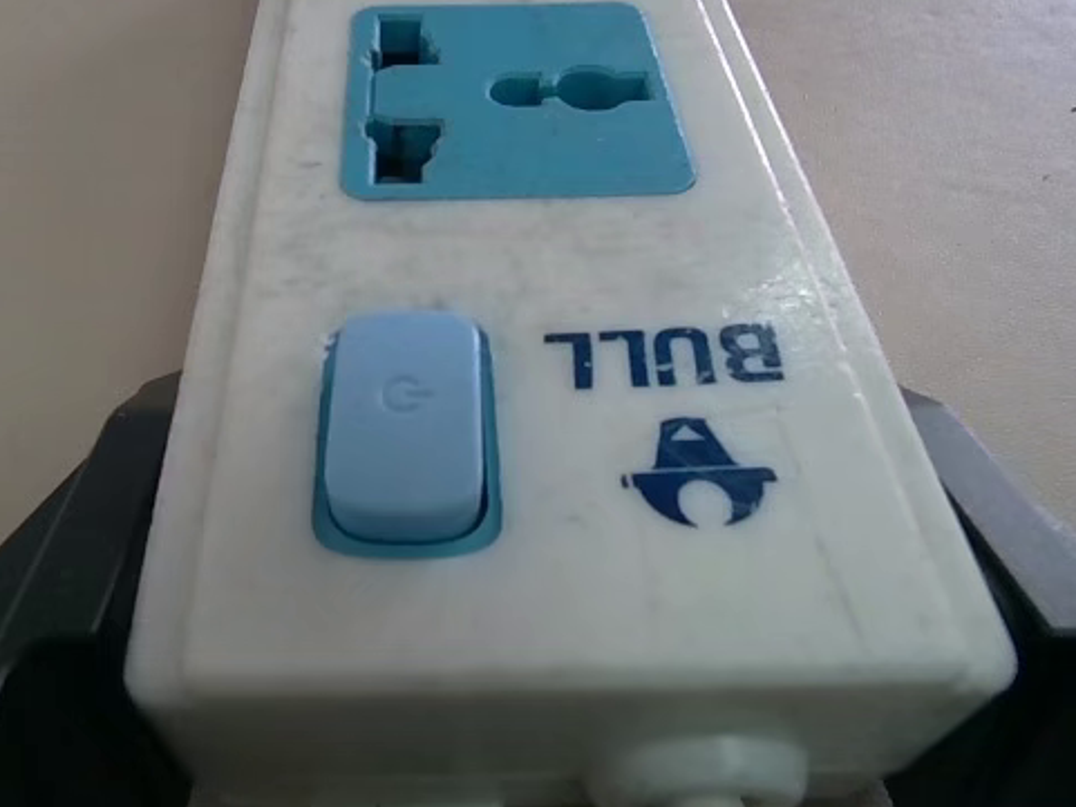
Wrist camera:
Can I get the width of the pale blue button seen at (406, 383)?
0.4 in
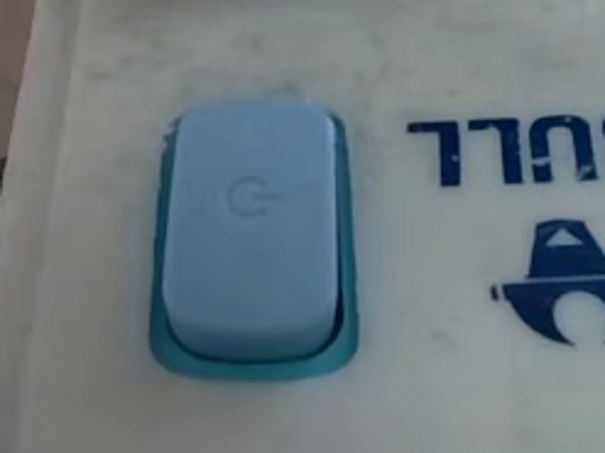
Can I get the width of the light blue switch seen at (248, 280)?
0.4 in
